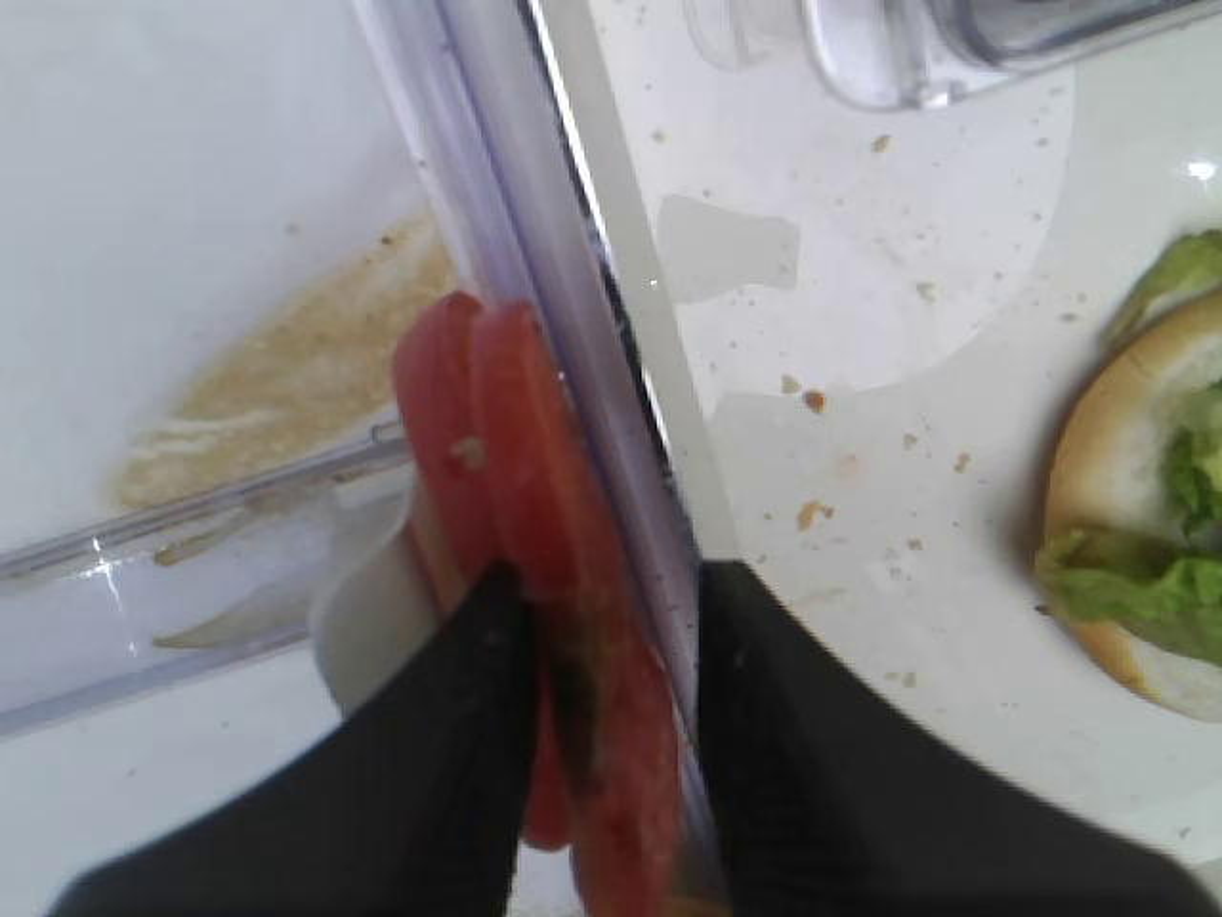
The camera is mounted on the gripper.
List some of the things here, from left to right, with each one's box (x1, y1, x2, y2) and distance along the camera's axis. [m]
1. clear plastic container: [0, 0, 695, 734], 0.150 m
2. red tomato slice: [393, 292, 569, 850], 0.121 m
3. red tomato slice: [474, 304, 680, 917], 0.118 m
4. white plastic tray: [594, 0, 1222, 865], 0.166 m
5. clear plastic container: [804, 0, 1222, 109], 0.107 m
6. sandwich with lettuce: [1035, 231, 1222, 722], 0.159 m

